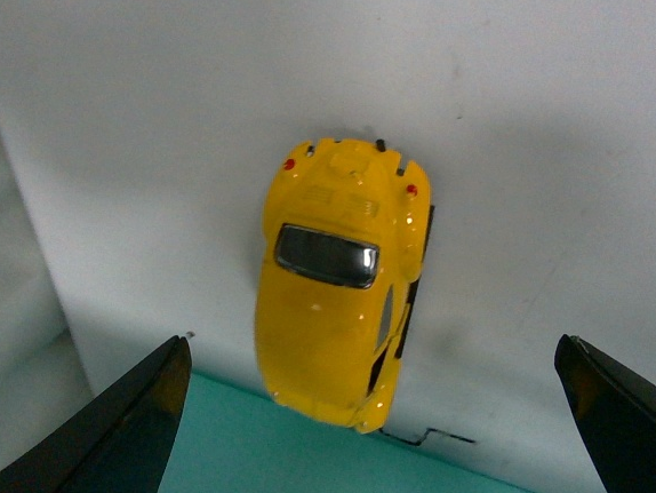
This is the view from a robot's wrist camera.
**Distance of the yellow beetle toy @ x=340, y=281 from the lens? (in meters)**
Around 0.105 meters

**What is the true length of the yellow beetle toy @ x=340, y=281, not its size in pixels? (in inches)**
Around 3.0 inches

